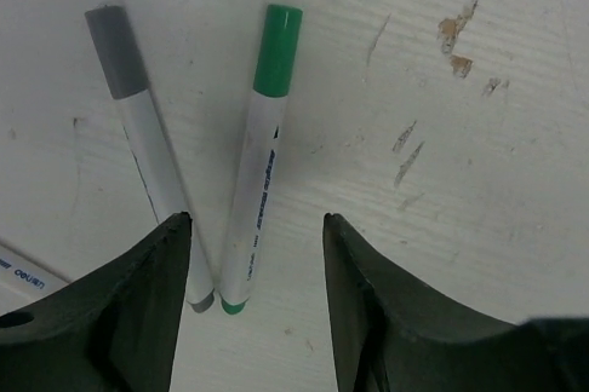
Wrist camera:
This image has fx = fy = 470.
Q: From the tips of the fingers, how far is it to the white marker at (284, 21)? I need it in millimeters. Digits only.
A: 67
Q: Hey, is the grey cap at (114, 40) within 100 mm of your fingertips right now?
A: yes
